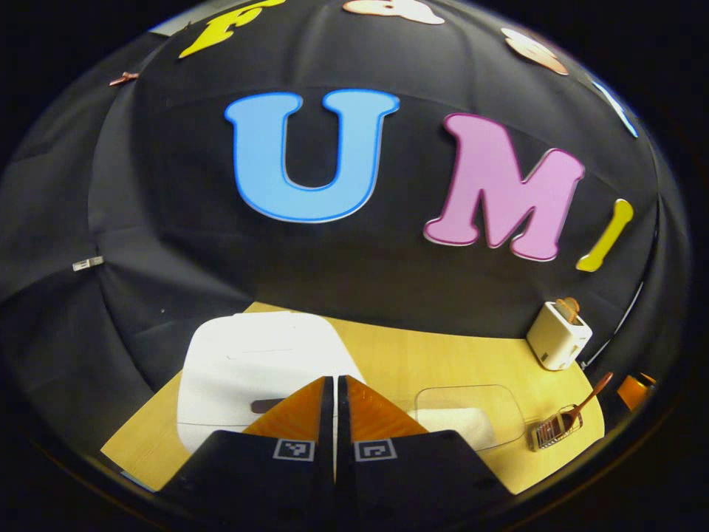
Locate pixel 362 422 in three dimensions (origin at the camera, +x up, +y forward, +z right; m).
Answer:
(-0.084, 0.090, 0.006)

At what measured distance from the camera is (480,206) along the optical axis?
402mm

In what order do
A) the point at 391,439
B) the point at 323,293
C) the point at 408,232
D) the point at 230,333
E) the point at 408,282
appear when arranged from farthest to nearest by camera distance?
the point at 323,293 → the point at 408,282 → the point at 408,232 → the point at 230,333 → the point at 391,439

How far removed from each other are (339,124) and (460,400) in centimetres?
64.7

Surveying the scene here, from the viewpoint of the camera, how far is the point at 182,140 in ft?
1.193

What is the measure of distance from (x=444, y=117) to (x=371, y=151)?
159 mm

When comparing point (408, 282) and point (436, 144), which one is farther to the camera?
point (408, 282)

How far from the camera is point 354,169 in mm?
397

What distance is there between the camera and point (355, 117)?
1.116ft

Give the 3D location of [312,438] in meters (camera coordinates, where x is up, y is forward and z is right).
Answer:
(-0.082, 0.073, -0.016)

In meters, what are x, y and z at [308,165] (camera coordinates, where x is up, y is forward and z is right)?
(0.214, 0.399, -0.083)

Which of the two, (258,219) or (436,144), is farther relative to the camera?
(258,219)

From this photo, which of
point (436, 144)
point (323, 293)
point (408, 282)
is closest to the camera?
point (436, 144)

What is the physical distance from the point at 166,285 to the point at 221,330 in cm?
43.4

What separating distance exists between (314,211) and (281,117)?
22.6 cm

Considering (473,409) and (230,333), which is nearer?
(230,333)

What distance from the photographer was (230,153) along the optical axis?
387mm

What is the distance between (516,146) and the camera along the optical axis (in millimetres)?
315

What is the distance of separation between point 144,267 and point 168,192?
26.7cm

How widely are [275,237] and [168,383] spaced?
448mm

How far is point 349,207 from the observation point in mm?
439

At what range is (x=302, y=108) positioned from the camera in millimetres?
334

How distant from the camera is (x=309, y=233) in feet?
1.586
